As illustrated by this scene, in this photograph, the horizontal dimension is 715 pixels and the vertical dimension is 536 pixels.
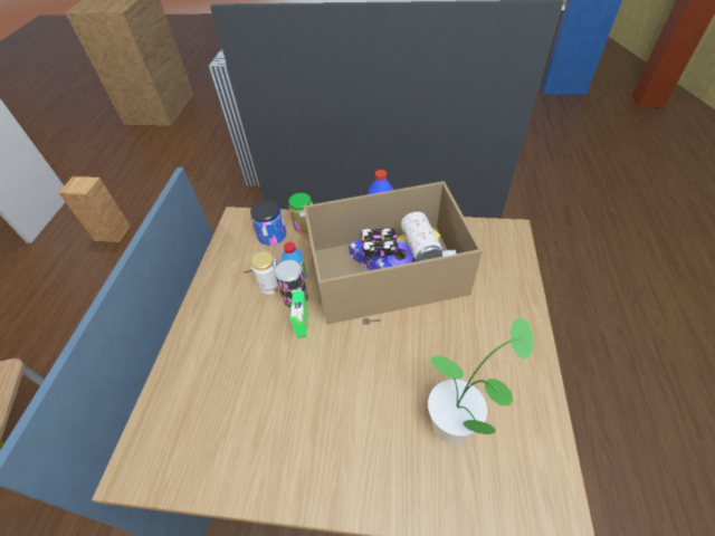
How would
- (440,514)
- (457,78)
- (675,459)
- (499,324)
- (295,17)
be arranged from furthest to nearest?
(675,459)
(457,78)
(295,17)
(499,324)
(440,514)

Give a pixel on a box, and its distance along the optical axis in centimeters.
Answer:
(299, 314), 98.2 centimeters

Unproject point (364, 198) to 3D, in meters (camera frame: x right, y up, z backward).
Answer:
(0.019, 0.183, -1.111)

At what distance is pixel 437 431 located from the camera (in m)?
0.839

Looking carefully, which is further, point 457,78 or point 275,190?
point 275,190

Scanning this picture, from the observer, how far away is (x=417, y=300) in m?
1.066

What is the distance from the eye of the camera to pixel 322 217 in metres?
1.130

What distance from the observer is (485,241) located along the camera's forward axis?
1.216 m

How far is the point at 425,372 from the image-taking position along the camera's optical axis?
3.171ft

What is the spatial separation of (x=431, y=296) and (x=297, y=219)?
1.463 ft

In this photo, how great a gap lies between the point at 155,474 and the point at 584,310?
2012 millimetres

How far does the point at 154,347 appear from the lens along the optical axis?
1.180 m

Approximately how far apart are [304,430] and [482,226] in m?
0.762

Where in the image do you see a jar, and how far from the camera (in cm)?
[298, 211], 120.1 cm

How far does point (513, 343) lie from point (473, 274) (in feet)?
1.347

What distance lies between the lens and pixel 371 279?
0.961 metres

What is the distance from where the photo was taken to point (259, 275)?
106.4 centimetres

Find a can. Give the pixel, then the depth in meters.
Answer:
(289, 280), 1.007 meters

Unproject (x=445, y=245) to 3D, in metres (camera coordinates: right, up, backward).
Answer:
(0.250, 0.065, -1.208)
